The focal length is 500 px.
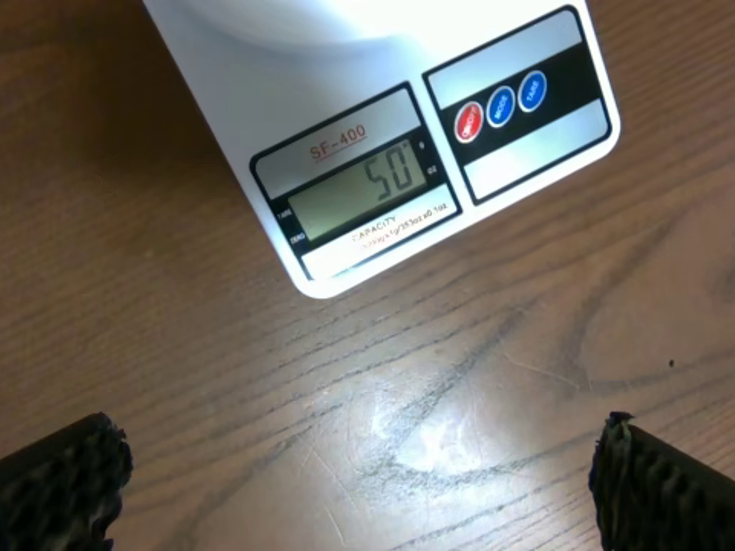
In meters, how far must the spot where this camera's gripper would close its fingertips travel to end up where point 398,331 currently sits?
0.12

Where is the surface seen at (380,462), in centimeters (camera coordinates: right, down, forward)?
(0.6, 8.5, 22.5)

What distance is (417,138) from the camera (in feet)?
0.62

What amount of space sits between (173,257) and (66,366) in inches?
2.44

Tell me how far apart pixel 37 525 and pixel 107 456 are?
18 millimetres

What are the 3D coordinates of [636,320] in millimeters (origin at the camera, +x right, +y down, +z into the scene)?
(128, 21, 235)

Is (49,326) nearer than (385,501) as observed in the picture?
Yes

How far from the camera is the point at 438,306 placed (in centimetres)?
22.0

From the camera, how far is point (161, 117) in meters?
0.20

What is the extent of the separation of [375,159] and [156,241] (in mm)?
94

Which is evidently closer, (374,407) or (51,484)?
(51,484)

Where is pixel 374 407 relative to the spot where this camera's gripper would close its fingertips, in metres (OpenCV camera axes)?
(0.004, 0.025, 0.126)

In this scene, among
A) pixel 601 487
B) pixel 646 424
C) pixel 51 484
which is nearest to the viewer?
pixel 51 484

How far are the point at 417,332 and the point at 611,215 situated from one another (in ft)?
0.34

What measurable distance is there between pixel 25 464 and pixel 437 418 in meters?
0.18

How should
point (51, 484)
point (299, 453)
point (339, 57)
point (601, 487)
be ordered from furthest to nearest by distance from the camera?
point (299, 453) → point (339, 57) → point (601, 487) → point (51, 484)

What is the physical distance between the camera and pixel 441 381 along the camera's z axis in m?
0.22

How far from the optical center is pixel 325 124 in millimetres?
183

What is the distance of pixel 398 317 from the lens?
0.716 ft

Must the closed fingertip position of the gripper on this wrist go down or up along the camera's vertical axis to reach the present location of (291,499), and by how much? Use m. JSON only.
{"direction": "down", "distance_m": 0.066}

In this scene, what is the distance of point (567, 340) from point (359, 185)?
123 millimetres

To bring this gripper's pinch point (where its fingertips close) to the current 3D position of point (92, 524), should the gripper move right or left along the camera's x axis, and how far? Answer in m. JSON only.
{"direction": "left", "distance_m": 0.048}

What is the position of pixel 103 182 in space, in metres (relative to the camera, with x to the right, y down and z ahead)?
(-0.104, -0.037, 0.195)

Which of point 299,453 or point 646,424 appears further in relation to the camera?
point 646,424

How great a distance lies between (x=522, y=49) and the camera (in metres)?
0.19

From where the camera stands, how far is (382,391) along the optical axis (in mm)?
221

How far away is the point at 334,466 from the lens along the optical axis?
8.73 inches
